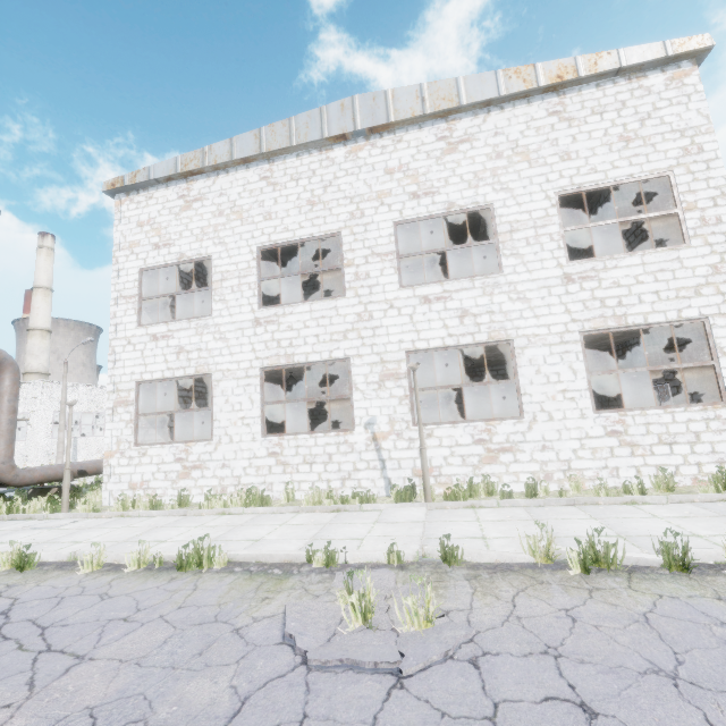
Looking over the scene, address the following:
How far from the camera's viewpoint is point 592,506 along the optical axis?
729cm

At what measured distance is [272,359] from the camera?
36.5 feet

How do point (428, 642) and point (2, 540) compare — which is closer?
point (428, 642)

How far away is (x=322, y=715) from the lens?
252cm

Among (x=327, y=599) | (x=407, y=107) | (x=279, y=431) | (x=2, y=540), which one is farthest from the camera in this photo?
(x=279, y=431)

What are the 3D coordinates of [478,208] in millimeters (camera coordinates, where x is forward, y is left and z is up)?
(10492, -3328, 4476)

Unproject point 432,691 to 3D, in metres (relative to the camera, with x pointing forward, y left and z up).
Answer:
(2.66, -0.51, -2.41)

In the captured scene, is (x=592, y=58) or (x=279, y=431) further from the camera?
(x=279, y=431)

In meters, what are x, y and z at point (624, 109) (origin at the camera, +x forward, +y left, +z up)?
(9.98, -7.19, 6.97)

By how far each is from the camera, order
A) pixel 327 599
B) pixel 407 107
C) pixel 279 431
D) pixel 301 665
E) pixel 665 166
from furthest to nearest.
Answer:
pixel 279 431, pixel 407 107, pixel 665 166, pixel 327 599, pixel 301 665

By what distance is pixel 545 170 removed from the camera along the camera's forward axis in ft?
33.5

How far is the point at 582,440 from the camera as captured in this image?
902 centimetres

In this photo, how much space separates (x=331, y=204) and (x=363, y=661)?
1136cm

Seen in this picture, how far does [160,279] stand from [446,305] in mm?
11740

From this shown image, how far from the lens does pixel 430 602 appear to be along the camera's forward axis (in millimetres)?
3500

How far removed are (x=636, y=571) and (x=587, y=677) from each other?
2309 mm

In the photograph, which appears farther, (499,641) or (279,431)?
(279,431)

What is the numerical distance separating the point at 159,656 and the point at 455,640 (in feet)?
8.87

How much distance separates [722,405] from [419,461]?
7207 millimetres

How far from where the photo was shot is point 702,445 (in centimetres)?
847

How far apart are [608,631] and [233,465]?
9804 millimetres

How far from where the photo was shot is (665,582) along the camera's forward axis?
4.01 metres

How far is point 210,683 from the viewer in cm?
292
